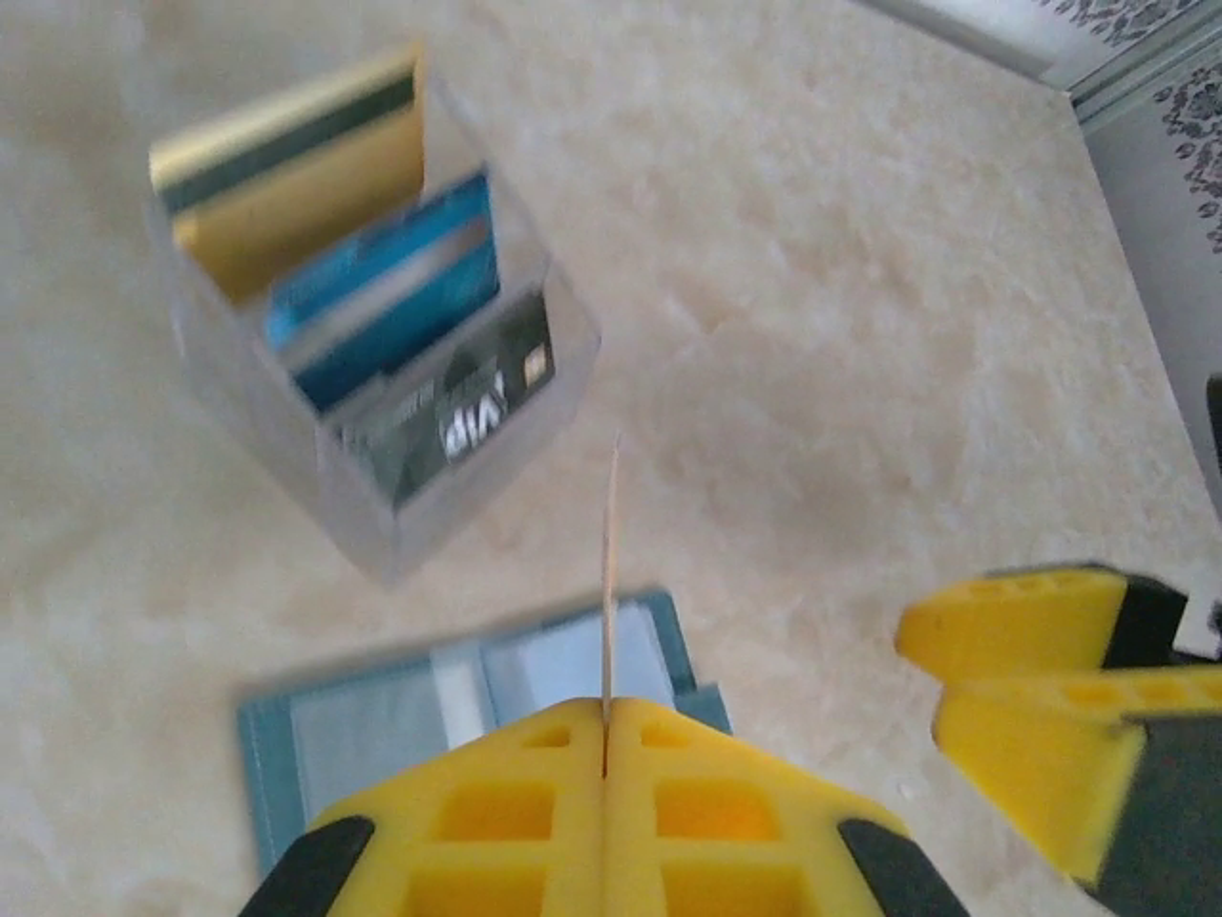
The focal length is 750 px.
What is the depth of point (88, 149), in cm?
23.7
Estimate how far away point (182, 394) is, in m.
0.23
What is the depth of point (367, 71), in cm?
21.0
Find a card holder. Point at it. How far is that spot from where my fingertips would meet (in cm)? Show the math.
Where the fingertips would meet: pixel (604, 739), depth ~ 9.4 cm
Card holder: pixel (260, 190), depth ~ 19.9 cm
Forward = object depth - fingertip depth = 19.9 - 9.4 = 10.5 cm
Right of the fingertips ~ -9.1 cm
Down from the fingertips ~ -10.8 cm
Distance = sqrt(forward**2 + right**2 + down**2) = sqrt(10.5**2 + (-9.1)**2 + (-10.8)**2) = 17.6 cm
